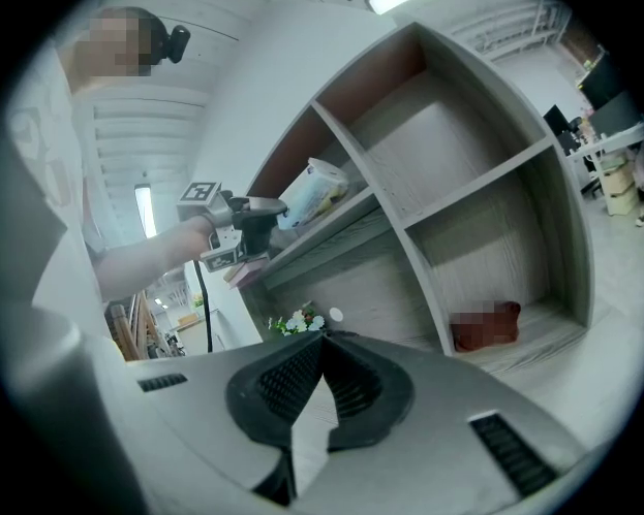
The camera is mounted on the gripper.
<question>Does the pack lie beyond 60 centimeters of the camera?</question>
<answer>no</answer>
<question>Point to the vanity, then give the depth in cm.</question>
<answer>no vanity in view</answer>
